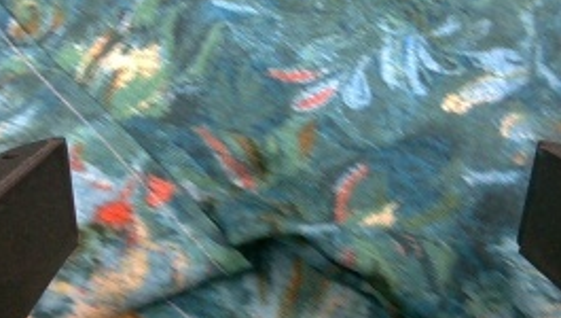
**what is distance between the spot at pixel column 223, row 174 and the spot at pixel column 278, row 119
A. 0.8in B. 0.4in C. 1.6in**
A

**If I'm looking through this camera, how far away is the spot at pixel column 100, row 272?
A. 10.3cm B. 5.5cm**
A

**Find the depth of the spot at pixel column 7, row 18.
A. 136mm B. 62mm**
A

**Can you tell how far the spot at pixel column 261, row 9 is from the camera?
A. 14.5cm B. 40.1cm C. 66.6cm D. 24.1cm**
A

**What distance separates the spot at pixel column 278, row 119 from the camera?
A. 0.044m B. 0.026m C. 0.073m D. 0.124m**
D

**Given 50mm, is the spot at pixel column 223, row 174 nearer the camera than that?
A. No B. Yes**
A

